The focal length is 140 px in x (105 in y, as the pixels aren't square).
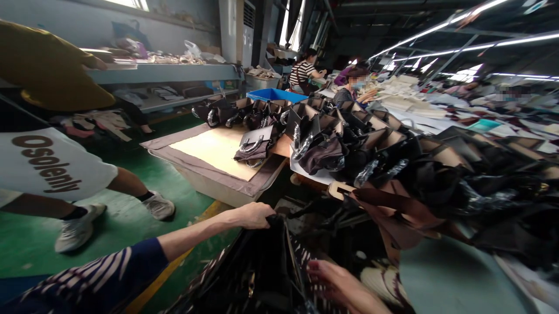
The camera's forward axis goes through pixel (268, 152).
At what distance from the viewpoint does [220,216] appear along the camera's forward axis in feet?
0.826

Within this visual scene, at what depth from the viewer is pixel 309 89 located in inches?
87.87

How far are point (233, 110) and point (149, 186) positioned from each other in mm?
1087

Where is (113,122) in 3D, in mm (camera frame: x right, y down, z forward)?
(-1162, -294, 1015)

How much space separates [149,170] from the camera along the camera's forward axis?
1.273 metres

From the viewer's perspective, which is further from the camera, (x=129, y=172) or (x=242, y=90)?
(x=242, y=90)

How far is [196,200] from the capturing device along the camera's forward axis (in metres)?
1.007

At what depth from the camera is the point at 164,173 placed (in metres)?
1.229

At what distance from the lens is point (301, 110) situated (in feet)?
2.001

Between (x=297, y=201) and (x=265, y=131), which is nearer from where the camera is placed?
(x=265, y=131)

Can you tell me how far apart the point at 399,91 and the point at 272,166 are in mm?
2641

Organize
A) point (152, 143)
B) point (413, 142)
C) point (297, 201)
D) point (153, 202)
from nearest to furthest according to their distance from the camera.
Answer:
point (413, 142), point (152, 143), point (153, 202), point (297, 201)

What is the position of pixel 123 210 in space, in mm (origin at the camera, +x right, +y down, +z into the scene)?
(-942, 514, 878)

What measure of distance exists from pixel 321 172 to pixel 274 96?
1461 mm

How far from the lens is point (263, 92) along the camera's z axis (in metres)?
1.472

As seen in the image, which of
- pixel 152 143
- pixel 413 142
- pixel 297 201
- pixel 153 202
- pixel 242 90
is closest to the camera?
pixel 413 142

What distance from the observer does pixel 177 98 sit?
75.28 inches

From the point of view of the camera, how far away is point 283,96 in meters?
1.613

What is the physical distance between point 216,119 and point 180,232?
0.734 metres

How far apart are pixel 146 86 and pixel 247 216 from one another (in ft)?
8.342

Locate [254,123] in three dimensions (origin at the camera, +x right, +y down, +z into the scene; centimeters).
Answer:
(-8.4, -22.2, 79.5)

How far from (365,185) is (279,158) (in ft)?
1.172
